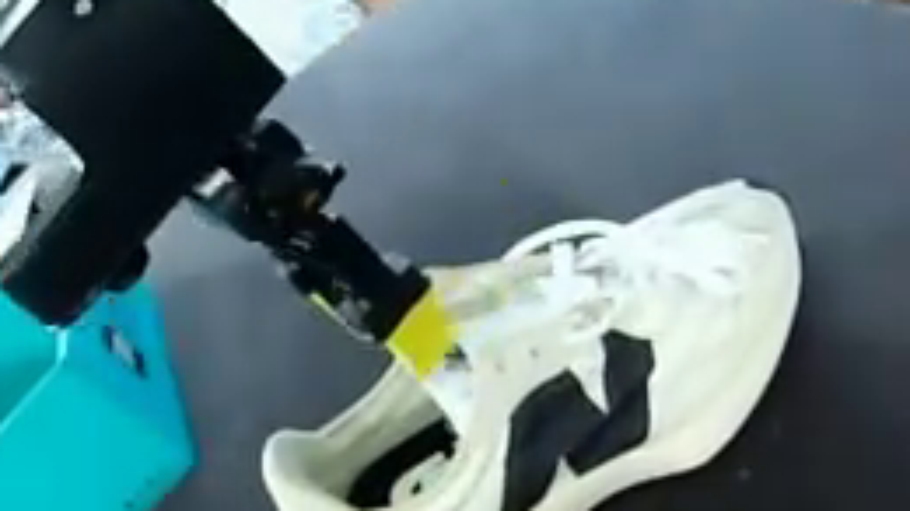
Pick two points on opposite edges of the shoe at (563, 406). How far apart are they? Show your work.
Actual size ≈ 12.3 cm
Endpoints: (466, 266), (622, 490)
Size in the image = √((622 − 466)² + (490 − 266)²) = 273 px
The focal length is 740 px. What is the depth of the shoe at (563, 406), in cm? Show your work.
Distance from the camera = focal length × actual size / size in the image = 740 × 12.3 / 273 = 33.3 cm
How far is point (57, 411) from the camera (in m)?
0.48
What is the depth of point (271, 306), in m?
0.64
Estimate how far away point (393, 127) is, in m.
0.74
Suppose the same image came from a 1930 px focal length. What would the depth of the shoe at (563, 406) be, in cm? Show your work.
Distance from the camera = focal length × actual size / size in the image = 1930 × 12.3 / 273 = 87.0 cm
